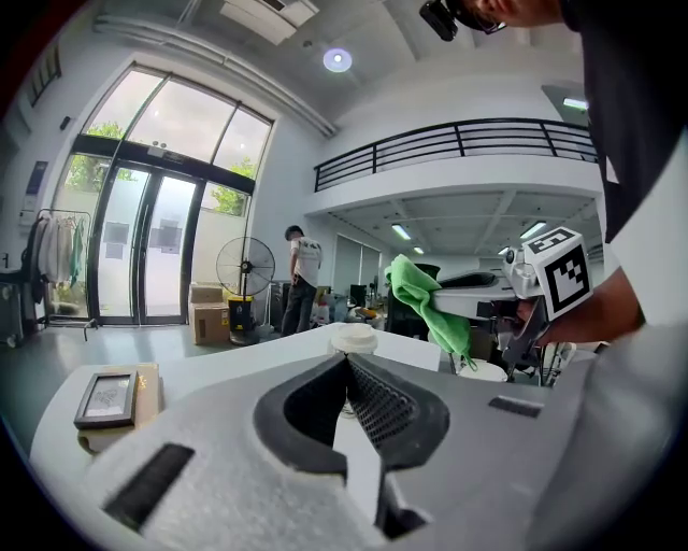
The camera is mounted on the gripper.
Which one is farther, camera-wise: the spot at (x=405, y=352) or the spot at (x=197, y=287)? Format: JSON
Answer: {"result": "spot at (x=197, y=287)"}
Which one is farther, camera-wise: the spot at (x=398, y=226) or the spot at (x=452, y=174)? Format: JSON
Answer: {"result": "spot at (x=398, y=226)"}
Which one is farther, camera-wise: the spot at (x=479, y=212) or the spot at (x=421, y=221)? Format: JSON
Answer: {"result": "spot at (x=421, y=221)"}
